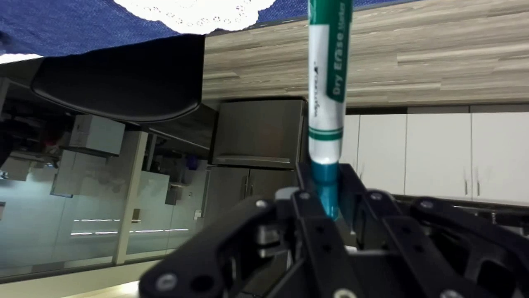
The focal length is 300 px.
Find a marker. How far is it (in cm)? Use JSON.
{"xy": [329, 83], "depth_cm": 13.1}
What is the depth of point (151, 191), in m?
5.137
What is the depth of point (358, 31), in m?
1.769
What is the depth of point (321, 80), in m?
0.131
